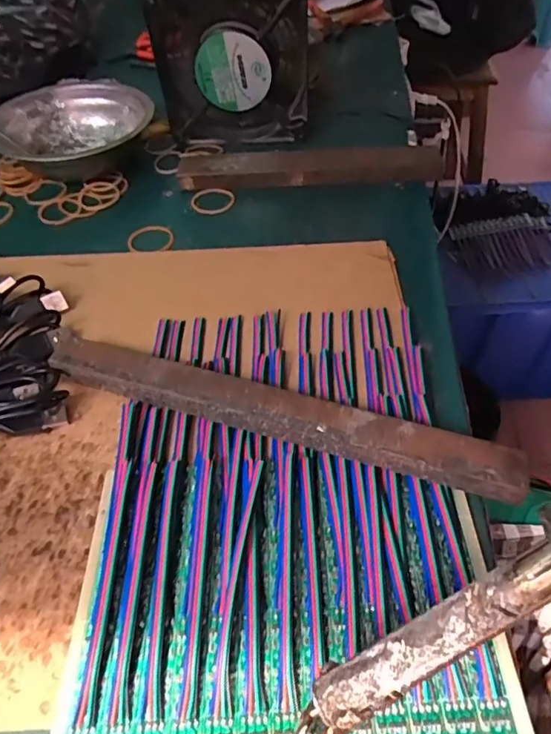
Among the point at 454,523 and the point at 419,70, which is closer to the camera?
the point at 454,523

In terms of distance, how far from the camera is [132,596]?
0.690 ft

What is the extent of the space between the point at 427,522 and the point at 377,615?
1.75 inches

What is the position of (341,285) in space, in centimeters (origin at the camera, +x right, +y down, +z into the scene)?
(4.2, -5.2, 31.2)

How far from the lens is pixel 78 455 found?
25.3 cm

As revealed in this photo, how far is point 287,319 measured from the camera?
0.297 m

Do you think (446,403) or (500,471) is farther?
(446,403)

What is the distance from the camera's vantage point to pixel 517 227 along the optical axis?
0.993m

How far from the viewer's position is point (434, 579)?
20.6 cm

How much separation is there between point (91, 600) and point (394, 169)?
0.343 m

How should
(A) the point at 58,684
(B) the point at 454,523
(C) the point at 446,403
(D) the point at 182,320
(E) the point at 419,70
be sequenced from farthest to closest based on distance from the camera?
(E) the point at 419,70, (D) the point at 182,320, (C) the point at 446,403, (B) the point at 454,523, (A) the point at 58,684

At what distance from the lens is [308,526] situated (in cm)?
22.3

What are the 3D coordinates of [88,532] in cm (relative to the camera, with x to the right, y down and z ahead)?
(-8.2, 7.3, 22.9)

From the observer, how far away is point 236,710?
184mm

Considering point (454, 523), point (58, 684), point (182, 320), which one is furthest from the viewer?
point (182, 320)

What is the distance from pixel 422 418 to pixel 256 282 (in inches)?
5.36

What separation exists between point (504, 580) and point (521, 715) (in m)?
0.073

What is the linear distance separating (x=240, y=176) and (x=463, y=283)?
26.03 inches

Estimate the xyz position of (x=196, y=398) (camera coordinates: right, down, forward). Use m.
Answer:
(-0.038, 0.015, 0.247)

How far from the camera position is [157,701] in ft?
0.616

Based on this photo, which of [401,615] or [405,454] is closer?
[401,615]

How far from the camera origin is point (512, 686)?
0.182 m

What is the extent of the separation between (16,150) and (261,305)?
24.5 centimetres
